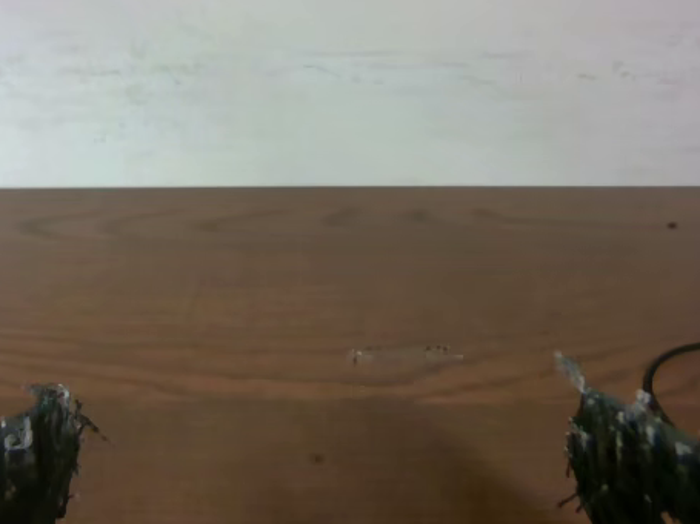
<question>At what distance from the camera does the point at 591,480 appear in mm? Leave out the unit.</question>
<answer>92</answer>
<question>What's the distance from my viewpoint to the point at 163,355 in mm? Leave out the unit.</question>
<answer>352</answer>
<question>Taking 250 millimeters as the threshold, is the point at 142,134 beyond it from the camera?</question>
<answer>Yes</answer>
